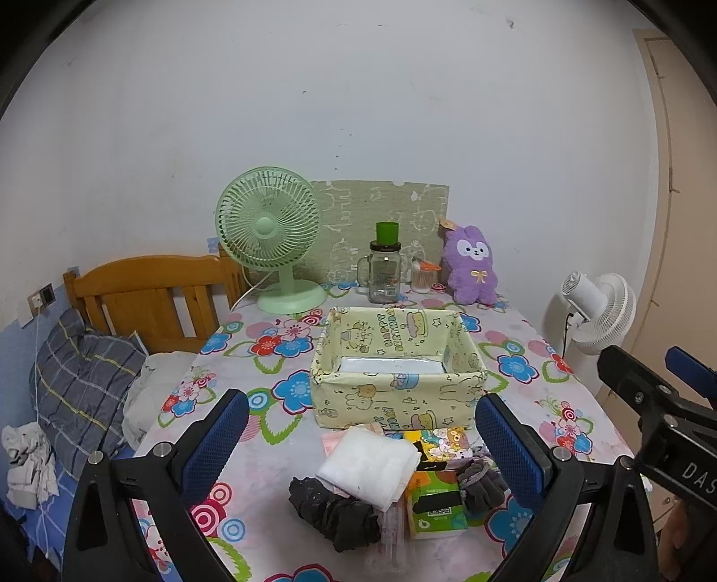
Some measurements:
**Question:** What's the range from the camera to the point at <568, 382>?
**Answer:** 14.9 in

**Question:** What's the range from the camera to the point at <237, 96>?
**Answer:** 20.3 in

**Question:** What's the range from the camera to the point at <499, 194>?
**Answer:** 26.5 in

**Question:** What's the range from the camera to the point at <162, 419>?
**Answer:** 12.2 in

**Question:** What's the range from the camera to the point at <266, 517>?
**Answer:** 8.5 in

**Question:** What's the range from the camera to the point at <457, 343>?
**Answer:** 14.8 in

